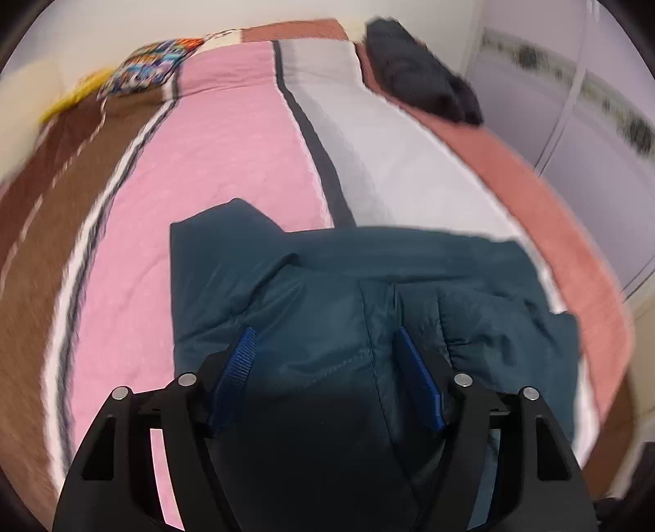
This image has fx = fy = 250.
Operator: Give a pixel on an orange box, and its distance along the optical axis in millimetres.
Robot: I can't tell, because I don't see any orange box.
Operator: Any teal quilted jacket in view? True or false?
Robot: true
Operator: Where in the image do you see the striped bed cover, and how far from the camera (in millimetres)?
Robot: (229, 135), 425 millimetres
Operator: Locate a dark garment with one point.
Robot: (421, 86)
